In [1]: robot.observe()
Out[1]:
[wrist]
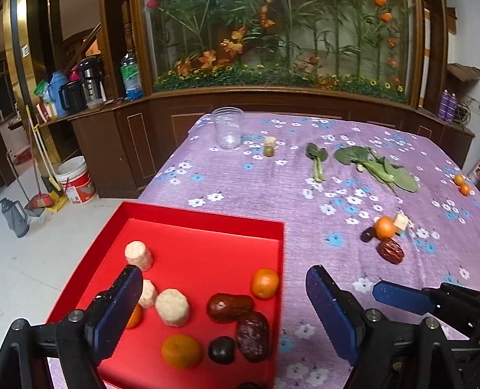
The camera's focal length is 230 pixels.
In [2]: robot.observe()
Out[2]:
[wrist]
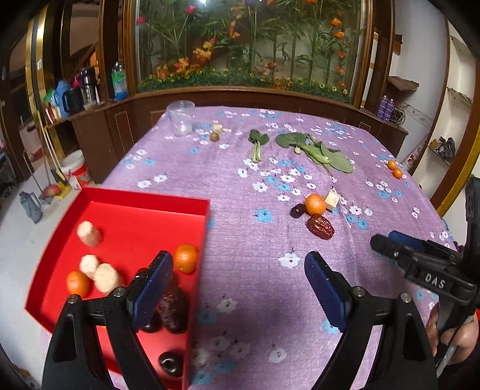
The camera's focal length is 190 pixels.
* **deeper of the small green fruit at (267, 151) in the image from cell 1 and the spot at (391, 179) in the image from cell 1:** The small green fruit at (267, 151) in the image from cell 1.
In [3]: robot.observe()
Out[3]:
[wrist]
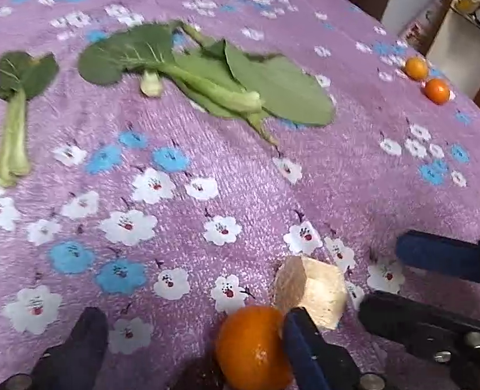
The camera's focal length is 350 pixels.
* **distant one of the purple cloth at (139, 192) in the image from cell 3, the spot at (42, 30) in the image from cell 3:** The spot at (42, 30) in the image from cell 3.
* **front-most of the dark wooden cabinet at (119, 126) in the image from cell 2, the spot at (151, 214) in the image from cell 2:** The spot at (151, 214) in the image from cell 2.
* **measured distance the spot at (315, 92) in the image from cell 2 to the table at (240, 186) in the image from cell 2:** 131.5 cm.
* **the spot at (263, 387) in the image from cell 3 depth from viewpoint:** 11.4 cm.
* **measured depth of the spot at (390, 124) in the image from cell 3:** 30.3 cm.
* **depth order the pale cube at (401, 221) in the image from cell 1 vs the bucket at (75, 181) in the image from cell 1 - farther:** The bucket.
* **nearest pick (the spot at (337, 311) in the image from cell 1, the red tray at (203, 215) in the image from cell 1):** The spot at (337, 311) in the image from cell 1.
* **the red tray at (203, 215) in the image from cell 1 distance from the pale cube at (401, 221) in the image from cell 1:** 30.0 cm.
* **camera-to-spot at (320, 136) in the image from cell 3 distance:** 26.0 cm.
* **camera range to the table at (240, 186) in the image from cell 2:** 32.4 cm.
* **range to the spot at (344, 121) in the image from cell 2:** 125.4 cm.
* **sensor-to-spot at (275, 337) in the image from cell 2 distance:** 15.4 cm.
